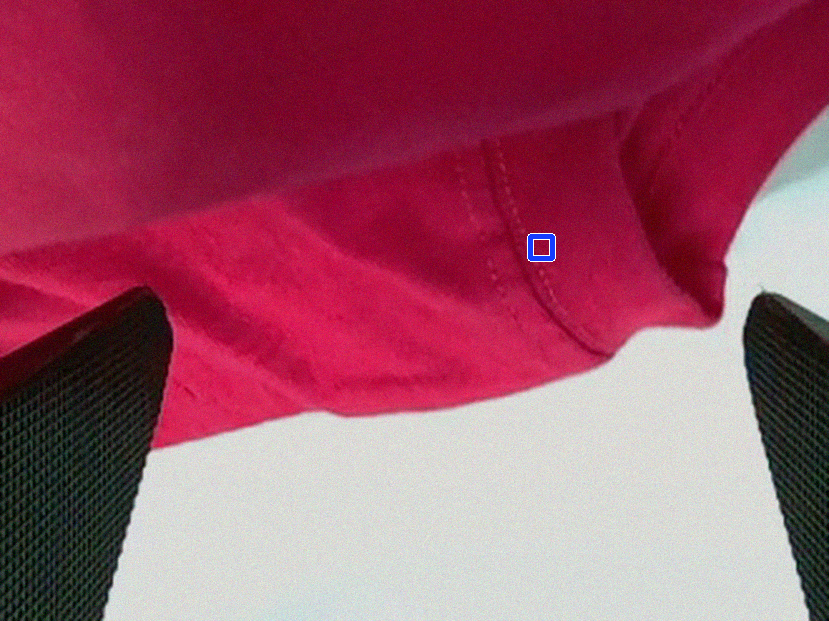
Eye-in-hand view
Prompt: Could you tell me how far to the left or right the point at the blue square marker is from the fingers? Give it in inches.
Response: 0.6 in right

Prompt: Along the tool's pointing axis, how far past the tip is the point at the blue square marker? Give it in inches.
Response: 0.4 in

